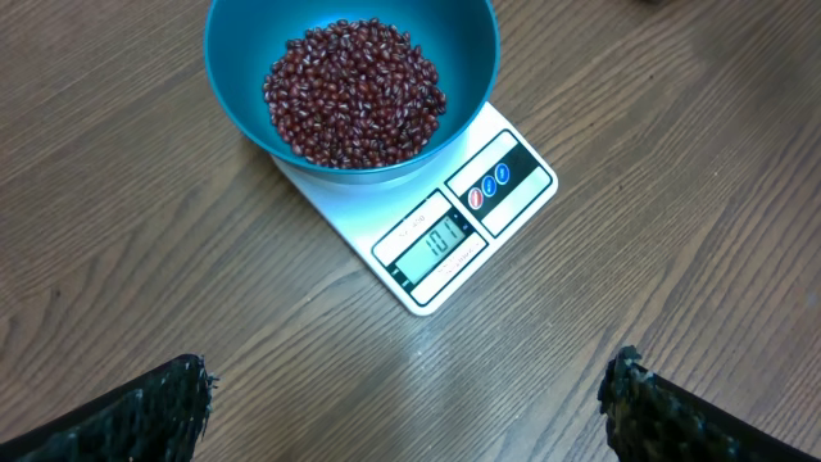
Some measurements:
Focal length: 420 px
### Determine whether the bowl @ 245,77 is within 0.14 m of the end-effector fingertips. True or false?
False.

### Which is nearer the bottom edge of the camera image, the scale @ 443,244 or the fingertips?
The fingertips are nearer the bottom of the camera image than the scale @ 443,244.

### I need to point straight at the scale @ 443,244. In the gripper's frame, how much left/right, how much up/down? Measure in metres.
It's 0.022 m right and 0.066 m down.

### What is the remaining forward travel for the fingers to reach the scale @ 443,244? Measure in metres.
Looks like 0.192 m.

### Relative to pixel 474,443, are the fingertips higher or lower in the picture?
In the picture, the fingertips appear higher than pixel 474,443.

